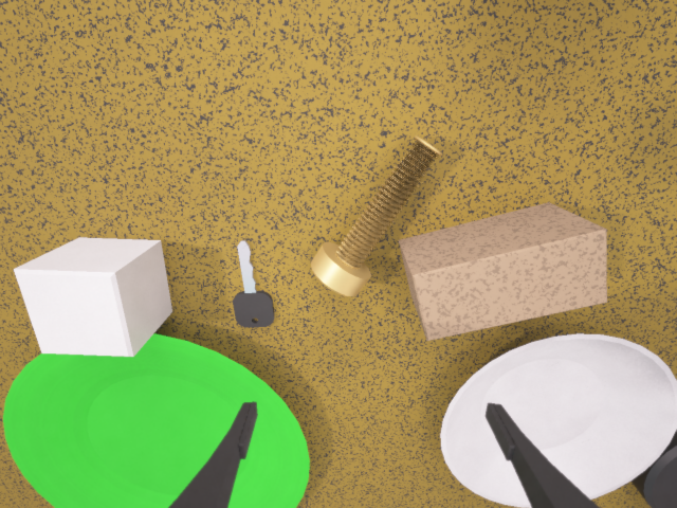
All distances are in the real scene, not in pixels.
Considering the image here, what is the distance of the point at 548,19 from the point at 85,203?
0.25 meters

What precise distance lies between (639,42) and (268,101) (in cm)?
17.2

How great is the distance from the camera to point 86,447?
25.8cm

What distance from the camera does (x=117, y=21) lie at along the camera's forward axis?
16.4 cm

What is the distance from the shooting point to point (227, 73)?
171 millimetres

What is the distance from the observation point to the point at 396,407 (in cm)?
24.5

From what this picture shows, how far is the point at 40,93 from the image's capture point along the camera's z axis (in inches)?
6.93

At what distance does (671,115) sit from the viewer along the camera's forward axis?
17.4cm

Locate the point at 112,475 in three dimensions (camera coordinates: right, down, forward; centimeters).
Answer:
(-16.9, 16.6, 26.9)

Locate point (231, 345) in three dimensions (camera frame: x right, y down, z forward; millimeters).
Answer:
(-68, 58, 229)

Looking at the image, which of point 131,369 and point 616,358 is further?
point 131,369

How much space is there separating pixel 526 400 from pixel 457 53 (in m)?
0.21

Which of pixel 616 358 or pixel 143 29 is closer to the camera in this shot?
pixel 143 29

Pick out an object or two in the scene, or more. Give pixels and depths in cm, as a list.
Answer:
- bolt (372, 224): 17.5 cm
- plate (566, 413): 23.9 cm
- key (251, 297): 21.3 cm
- cube (96, 295): 16.5 cm
- box (505, 270): 15.5 cm

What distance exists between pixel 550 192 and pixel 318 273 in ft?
0.42

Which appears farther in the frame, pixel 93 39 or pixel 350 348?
pixel 350 348

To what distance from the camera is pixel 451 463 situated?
9.11 inches

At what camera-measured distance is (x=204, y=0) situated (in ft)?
0.53
